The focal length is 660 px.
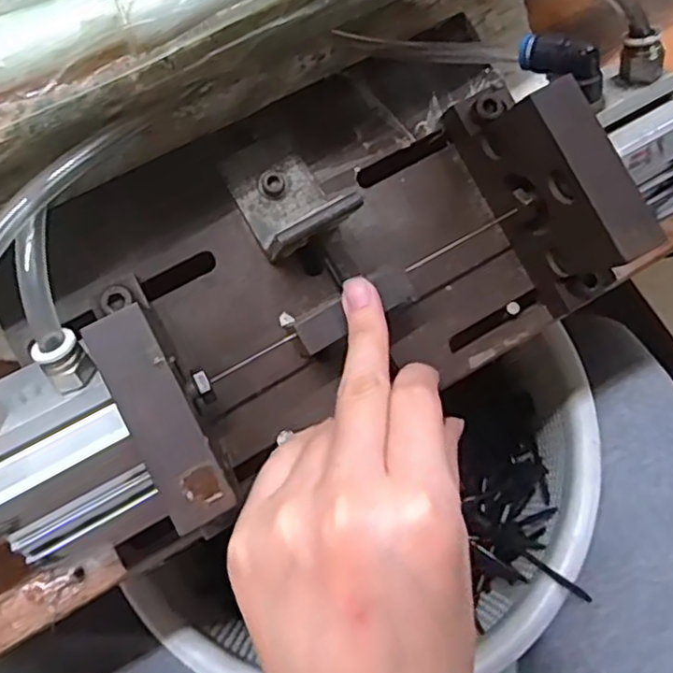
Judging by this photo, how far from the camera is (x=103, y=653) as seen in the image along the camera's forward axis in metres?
0.432

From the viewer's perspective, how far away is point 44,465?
0.206 metres

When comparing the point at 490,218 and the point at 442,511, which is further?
the point at 490,218

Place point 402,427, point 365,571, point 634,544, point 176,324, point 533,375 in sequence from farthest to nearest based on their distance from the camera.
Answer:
point 533,375 → point 634,544 → point 176,324 → point 402,427 → point 365,571

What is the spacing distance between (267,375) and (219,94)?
13.0cm

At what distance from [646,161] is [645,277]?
0.723 metres

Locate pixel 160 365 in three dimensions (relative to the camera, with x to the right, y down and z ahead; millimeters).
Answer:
(-55, 8, 207)

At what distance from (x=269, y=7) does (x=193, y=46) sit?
2.9 cm

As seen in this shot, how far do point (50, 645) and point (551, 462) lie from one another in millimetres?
365

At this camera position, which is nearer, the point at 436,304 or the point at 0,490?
the point at 0,490

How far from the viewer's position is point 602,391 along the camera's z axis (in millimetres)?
532

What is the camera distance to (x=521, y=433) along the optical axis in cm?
56.2

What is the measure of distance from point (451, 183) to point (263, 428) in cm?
13.8

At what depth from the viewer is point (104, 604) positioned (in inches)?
17.03

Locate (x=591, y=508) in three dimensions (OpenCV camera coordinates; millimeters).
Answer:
(172, 113, 479)

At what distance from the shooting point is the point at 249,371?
0.281 metres

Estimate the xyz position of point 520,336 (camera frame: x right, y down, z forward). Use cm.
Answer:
(8.2, -0.2, 30.5)

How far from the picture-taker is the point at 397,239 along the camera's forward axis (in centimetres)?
29.4

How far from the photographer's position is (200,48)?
0.206 m

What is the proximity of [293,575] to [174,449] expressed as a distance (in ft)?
0.167

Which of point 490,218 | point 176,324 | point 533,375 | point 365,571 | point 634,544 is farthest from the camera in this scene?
point 533,375

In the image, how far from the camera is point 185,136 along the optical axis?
0.962 ft

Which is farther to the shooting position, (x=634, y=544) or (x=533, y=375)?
(x=533, y=375)
